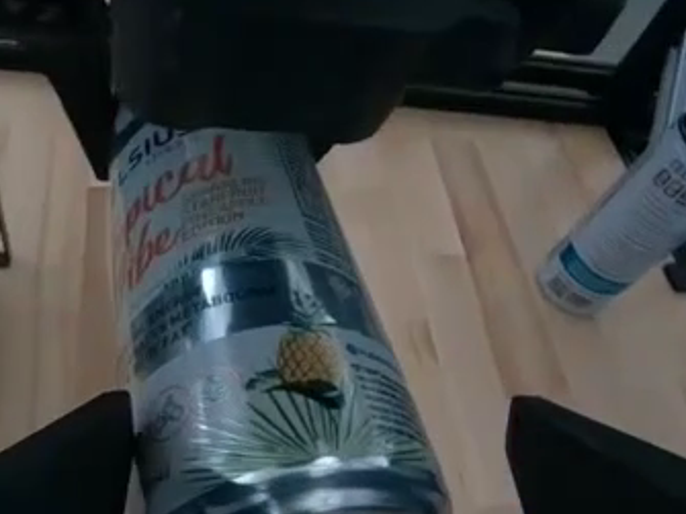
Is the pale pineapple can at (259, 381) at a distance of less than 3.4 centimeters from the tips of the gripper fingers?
yes
